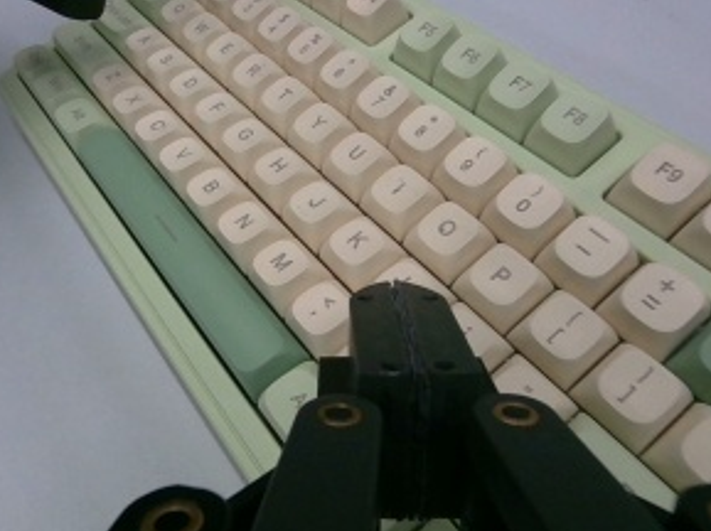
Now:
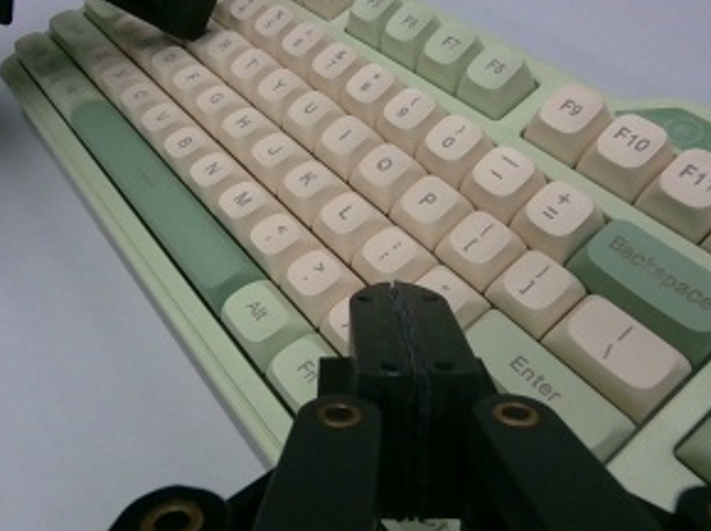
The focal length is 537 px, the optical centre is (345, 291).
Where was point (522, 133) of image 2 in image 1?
[605, 195]
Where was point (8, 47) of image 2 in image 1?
[7, 55]
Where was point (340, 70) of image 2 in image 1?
[390, 109]
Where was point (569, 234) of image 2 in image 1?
[676, 330]
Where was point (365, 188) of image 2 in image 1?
[423, 254]
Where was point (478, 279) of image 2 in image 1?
[560, 373]
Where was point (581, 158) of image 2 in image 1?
[679, 231]
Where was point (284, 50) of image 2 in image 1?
[323, 81]
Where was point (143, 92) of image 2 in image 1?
[162, 122]
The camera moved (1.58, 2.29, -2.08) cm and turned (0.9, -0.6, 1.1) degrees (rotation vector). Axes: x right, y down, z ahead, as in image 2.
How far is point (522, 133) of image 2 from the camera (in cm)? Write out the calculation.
In image 1: (605, 195)
Lens distortion: small
Corrected for the turn = (605, 195) rotated by (-0.9, 0.6, -1.1) degrees = (609, 198)
Parallax in x = 609 - 522 = 87 px
Pixels from centre = 609 - 345 = 264 px
Depth = (focal length × move right - pixels from centre × move ahead) / parallax = (537 × 1.58 - 264 × (-2.08)) / 87 = (848.46 - (-549.12)) / 87 = 1397.58 / 87 = 16.1 cm
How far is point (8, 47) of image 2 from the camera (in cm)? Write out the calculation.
In image 1: (7, 55)
Lens distortion: small
Corrected for the turn = (7, 55) rotated by (-0.9, 0.6, -1.1) degrees = (13, 73)
Parallax in y = 73 - 47 = 26 px
Pixels from centre = 73 - 291 = -218 px
Depth = (focal length × move down - pixels from centre × move ahead) / parallax = (537 × 2.29 - (-218) × (-2.08)) / 26 = (1229.73 - 453.44) / 26 = 776.29 / 26 = 29.9 cm
